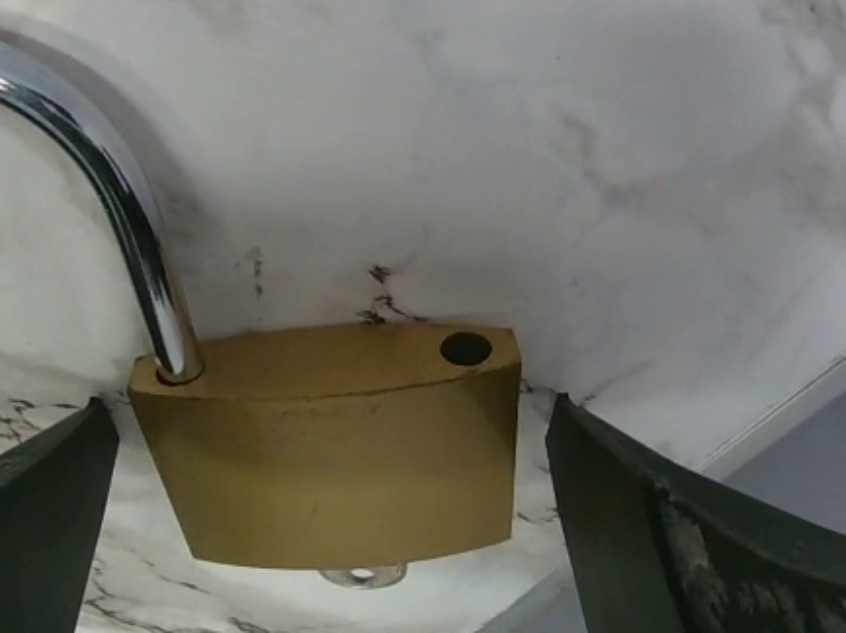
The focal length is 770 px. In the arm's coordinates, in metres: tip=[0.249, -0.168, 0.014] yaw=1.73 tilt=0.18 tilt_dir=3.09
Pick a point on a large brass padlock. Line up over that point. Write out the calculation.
Large brass padlock: pixel (325, 446)
Going straight down, the gripper lands at: (327, 424)
Error right in the picture ≈ -0.001 m
Error up in the picture ≈ 0.009 m (measured in the arm's xy plane; from this camera angle, the point appears below the landing spot)
Picture right, in the arm's axes = (cos(yaw), sin(yaw)) = (cos(1.73), sin(1.73)) = (-0.159, 0.987)
Picture up, in the arm's axes = (-sin(yaw), cos(yaw)) = (-0.987, -0.159)
Move = error right × picture right + error up × picture up = -0.001 × (-0.159, 0.987) + 0.009 × (-0.987, -0.159) = (-0.009, -0.002) m
Target = tip + move = (0.249, -0.168) + (-0.009, -0.002) = (0.240, -0.170) m
Length of the move = √((-0.009)² + (-0.002)²) = 0.009 m
Lined up already (within 0.02 m)? 0.009 < 0.02, so yes
